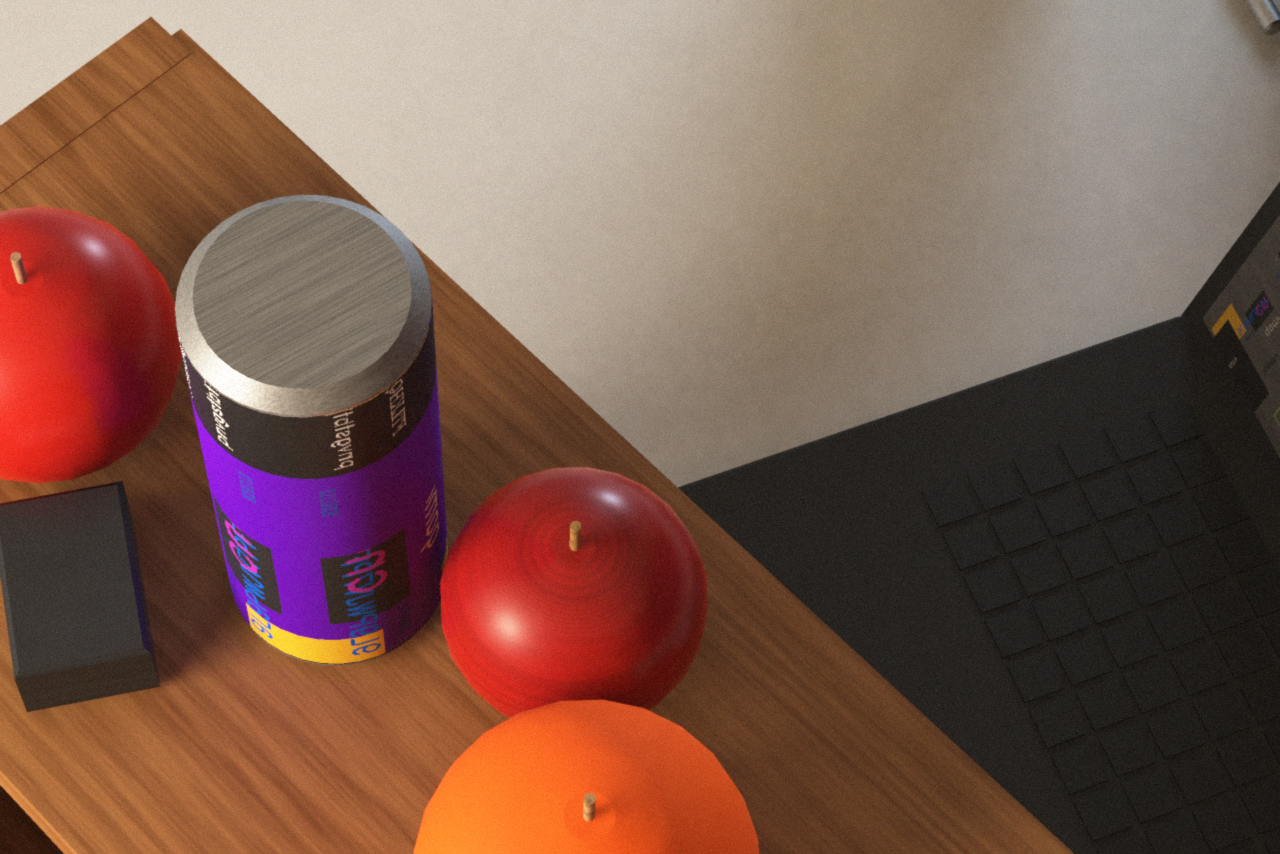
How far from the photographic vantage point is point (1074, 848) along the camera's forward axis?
1.093 m

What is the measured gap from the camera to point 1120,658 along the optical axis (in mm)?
1127

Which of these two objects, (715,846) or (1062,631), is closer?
(715,846)

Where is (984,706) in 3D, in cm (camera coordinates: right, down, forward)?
(12.5, 10.1, 111.8)

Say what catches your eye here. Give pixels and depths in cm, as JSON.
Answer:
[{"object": "block", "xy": [75, 597], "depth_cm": 72.4}]

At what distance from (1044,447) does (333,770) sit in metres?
0.500

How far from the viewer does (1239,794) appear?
3.623 ft

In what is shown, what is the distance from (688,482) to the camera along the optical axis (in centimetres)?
117.1

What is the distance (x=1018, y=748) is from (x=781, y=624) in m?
0.381

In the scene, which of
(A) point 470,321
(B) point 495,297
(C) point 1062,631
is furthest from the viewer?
(B) point 495,297

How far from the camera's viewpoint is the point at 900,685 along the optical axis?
112.1 cm

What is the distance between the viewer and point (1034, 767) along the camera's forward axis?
3.632 feet

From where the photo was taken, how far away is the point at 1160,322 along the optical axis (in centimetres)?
119.9

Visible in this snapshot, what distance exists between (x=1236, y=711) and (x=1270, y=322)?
147mm

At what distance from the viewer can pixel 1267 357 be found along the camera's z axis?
115.6 cm

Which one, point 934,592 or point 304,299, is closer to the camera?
point 304,299

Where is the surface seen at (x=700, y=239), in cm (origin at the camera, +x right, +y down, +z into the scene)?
(2.4, -7.4, 122.3)

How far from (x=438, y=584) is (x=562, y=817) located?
0.103 metres
